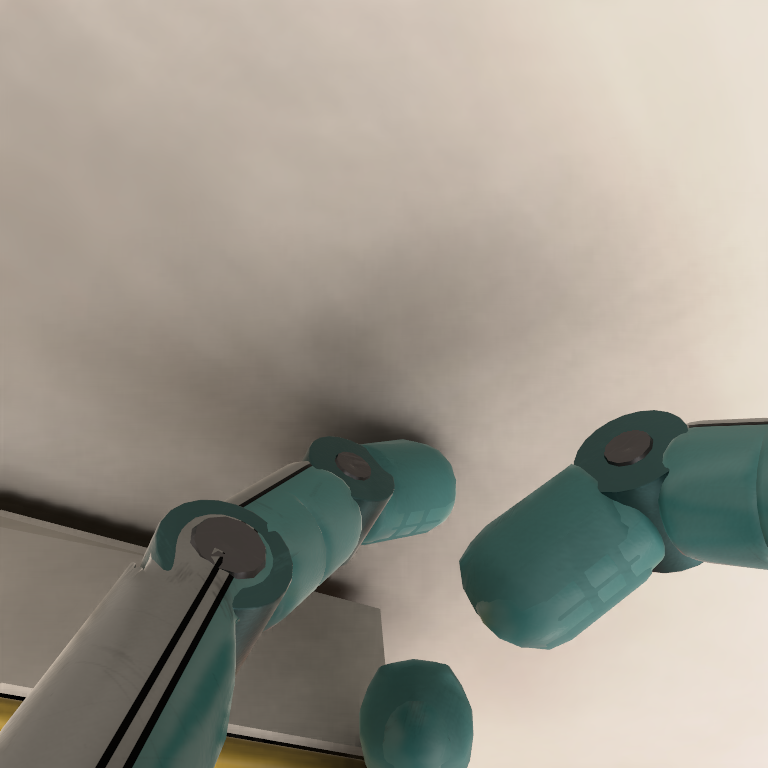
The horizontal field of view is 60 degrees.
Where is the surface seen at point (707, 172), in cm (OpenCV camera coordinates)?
(5.4, -3.5, 11.2)

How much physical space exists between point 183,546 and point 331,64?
70mm

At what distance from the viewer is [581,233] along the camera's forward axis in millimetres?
116

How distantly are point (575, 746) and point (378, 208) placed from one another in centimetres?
20.2

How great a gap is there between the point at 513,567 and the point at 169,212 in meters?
0.076

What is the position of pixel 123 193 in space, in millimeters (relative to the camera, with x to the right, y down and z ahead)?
(-41, -30, 106)

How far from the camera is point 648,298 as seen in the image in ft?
0.410

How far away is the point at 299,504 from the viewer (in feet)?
0.325

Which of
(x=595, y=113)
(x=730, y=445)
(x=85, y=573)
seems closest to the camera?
(x=730, y=445)

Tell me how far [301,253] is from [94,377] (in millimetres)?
47

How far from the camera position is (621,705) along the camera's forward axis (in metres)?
0.213

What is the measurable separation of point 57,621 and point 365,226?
0.296 ft

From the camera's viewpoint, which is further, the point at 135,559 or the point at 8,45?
the point at 135,559

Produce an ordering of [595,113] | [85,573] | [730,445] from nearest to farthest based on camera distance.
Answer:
1. [730,445]
2. [595,113]
3. [85,573]

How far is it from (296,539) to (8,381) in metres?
0.069

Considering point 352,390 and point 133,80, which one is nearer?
point 133,80

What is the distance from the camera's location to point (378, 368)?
0.424ft

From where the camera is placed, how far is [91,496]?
5.60 inches

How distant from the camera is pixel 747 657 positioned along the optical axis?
0.202 metres

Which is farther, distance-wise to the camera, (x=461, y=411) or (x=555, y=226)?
(x=461, y=411)

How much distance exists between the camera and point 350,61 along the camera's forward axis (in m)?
0.097

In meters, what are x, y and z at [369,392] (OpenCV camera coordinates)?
(-0.003, 0.002, 0.132)

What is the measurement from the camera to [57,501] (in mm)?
142
